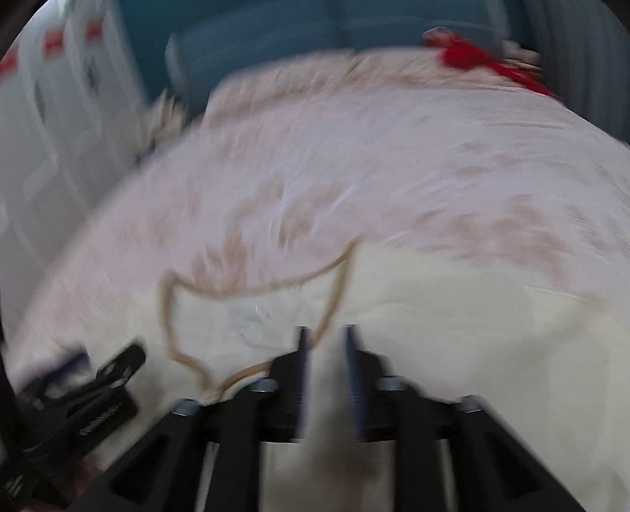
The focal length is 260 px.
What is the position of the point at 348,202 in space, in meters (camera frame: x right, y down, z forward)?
(0.035, -0.057, 0.271)

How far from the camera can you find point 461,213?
0.220 meters

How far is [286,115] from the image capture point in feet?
2.206

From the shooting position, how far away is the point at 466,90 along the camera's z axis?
68.0cm

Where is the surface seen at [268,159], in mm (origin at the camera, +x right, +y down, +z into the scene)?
(-81, -167, 424)

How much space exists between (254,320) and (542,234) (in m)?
0.273

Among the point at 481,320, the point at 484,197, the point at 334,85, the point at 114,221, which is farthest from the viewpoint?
the point at 334,85

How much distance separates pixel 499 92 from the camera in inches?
26.27

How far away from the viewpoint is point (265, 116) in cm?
74.5

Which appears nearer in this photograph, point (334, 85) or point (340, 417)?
point (340, 417)

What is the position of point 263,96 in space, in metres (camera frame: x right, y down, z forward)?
(-0.211, -0.639, 0.889)

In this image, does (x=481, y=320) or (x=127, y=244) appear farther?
(x=127, y=244)

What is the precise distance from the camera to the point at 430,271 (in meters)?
0.181

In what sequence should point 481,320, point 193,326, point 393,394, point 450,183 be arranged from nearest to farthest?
point 393,394
point 481,320
point 193,326
point 450,183

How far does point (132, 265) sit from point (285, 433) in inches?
13.55

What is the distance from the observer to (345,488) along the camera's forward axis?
93mm

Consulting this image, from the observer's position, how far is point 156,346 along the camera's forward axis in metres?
0.192

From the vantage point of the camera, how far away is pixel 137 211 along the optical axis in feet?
1.470

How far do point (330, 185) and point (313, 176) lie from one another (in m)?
0.041

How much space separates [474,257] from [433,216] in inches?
2.40

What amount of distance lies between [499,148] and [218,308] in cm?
44.6

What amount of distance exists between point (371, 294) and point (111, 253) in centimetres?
43.5

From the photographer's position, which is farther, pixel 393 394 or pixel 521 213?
pixel 521 213
